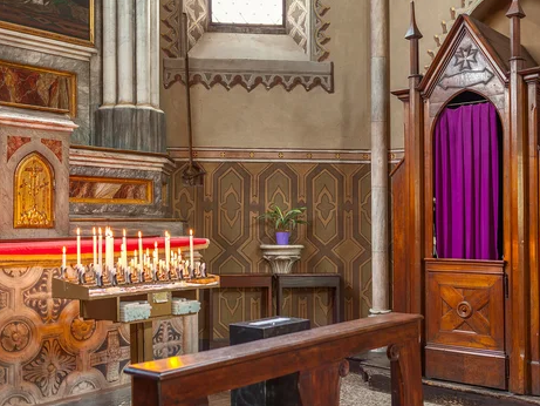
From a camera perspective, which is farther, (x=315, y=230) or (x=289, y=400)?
(x=315, y=230)

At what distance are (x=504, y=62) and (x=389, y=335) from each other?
2.67 meters

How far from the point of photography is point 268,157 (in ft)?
25.0

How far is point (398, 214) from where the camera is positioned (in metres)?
5.81

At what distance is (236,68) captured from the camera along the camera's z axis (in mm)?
7629

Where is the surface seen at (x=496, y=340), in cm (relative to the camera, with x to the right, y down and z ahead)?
(173, 106, 509)

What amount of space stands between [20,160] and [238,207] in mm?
2991

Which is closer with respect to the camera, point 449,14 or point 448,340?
point 448,340

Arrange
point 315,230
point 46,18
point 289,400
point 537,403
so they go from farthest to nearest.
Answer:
point 315,230 > point 46,18 > point 537,403 > point 289,400

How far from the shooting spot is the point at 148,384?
2532mm

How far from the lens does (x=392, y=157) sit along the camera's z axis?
7.18 meters

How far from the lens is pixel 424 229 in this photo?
18.3ft

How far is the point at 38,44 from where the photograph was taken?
629 cm

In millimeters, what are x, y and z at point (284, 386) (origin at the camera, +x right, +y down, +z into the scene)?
(78, 1011, 3703)

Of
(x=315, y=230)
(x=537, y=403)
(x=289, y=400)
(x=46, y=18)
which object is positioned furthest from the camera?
(x=315, y=230)

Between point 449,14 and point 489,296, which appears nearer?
point 489,296

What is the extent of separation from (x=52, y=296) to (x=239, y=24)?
15.6 feet

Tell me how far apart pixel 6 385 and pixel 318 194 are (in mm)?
4205

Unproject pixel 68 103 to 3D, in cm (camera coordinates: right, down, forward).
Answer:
(-194, -95, 657)

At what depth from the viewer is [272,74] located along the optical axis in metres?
7.67

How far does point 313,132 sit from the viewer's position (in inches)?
303

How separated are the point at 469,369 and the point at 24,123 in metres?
3.83

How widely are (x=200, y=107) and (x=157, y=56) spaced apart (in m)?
0.88
